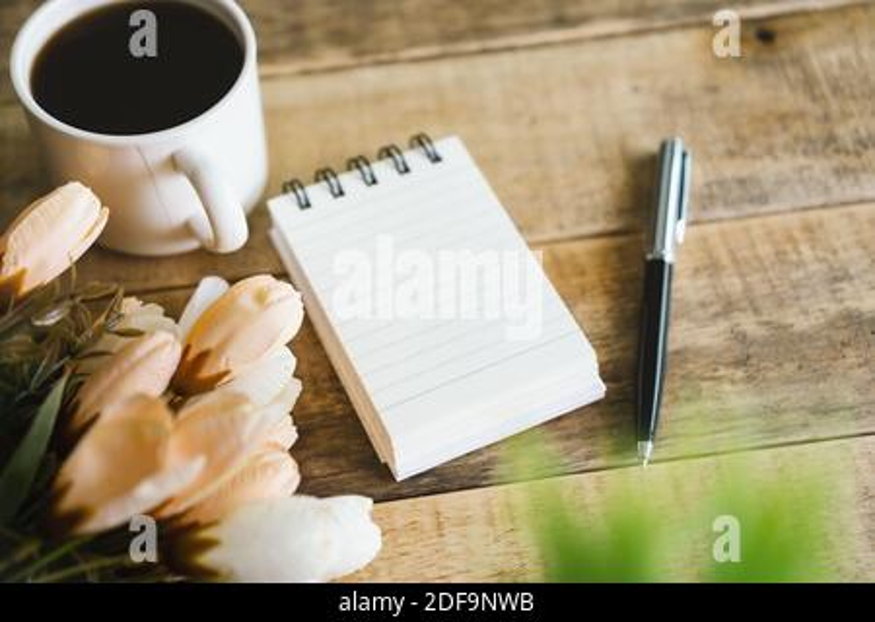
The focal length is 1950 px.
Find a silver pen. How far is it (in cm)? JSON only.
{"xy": [660, 286], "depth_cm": 76.9}
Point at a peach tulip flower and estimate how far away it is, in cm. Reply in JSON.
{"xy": [282, 541], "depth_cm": 62.5}
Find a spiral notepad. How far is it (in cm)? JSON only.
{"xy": [428, 306], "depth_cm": 75.7}
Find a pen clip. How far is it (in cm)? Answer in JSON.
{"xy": [683, 197], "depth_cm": 79.8}
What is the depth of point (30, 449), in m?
0.62
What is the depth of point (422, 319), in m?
0.75
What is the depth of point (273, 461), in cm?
63.8
